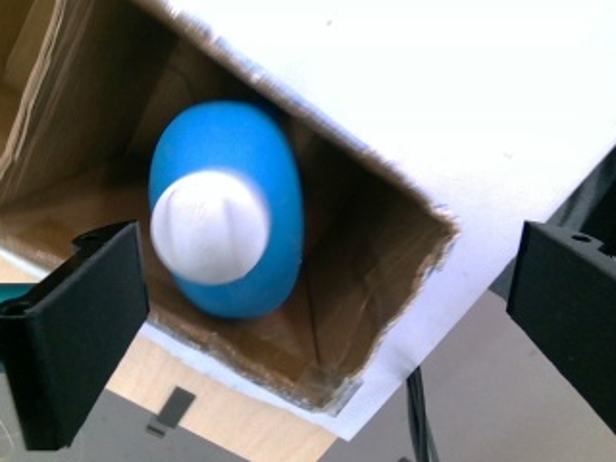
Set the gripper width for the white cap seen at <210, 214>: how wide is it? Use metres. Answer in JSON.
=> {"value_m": 0.032}
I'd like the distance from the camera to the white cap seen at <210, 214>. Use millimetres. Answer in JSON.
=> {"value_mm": 109}
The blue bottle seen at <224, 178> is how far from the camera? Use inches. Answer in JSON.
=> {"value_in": 4.3}
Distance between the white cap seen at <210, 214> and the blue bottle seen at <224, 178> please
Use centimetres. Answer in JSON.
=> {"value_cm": 1.0}
